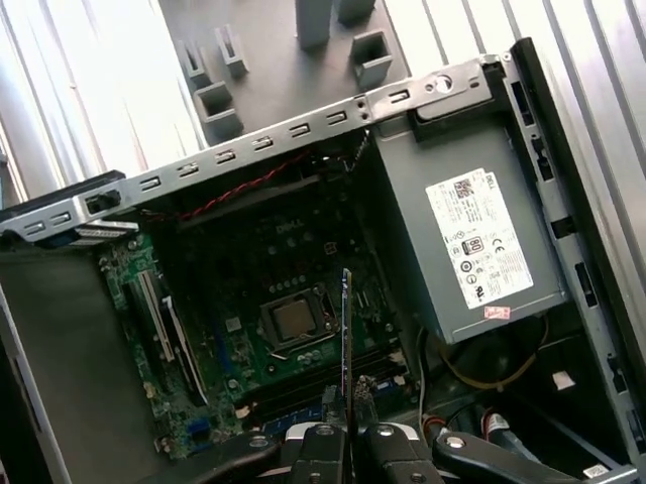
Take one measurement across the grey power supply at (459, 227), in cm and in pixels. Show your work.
Physical span ≈ 11.9 cm
Opposite edges: (432, 139), (491, 328)
Span in the image = √((491 - 432)² + (328 - 139)²) = 198 px
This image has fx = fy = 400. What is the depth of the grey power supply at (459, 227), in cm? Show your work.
Distance from the camera = focal length · physical span / span in the image = 400 · 11.9 / 198 = 24.0 cm
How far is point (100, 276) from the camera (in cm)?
37.4
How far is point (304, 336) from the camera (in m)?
0.374
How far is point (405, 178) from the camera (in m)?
0.239
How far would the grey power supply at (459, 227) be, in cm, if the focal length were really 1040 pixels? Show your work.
Distance from the camera = focal length · physical span / span in the image = 1040 · 11.9 / 198 = 62.5 cm
